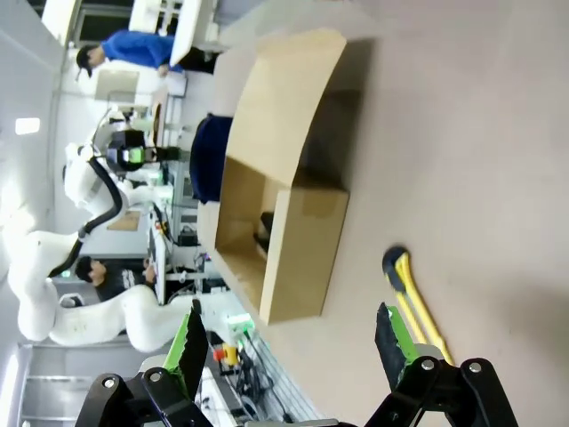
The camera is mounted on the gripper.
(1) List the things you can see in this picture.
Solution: There is an open cardboard box, a yellow and black tool, black gripper fingers with green pads, a white robot arm, and people in the background.
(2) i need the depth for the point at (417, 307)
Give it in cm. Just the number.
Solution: 29.2
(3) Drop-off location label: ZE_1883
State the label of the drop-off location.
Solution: The drop-off location label is ZE_1883.
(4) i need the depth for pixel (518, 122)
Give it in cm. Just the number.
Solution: 20.5
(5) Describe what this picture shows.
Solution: A sideways view from a robot gripper shows a pale work surface with an open cardboard box and a yellow and black tool on it, with a white robot arm and people in a lab-like room behind.
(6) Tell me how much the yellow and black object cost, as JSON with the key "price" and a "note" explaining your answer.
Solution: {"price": null, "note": "The price can't be told from the photo."}
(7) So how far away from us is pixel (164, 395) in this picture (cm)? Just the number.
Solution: 8.6
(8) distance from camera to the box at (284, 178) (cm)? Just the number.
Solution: 36.8
